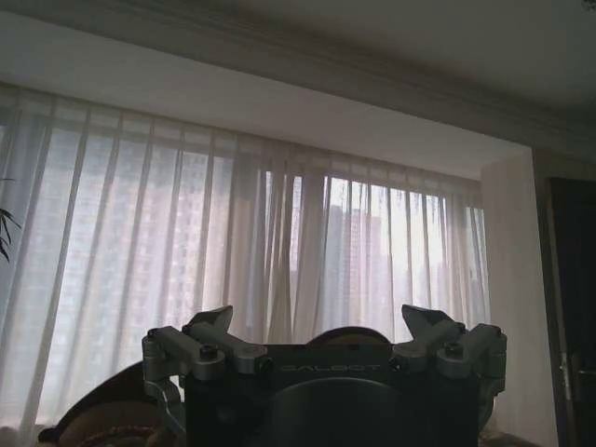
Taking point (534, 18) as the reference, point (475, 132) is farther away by 0.58 meters.
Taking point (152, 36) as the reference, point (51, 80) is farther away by 0.35 meters.
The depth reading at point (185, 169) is 2.42 meters.
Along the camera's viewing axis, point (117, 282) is 2.16 meters out.
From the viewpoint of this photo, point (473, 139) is 2.25 meters away.
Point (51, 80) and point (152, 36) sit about 0.77 meters from each other.
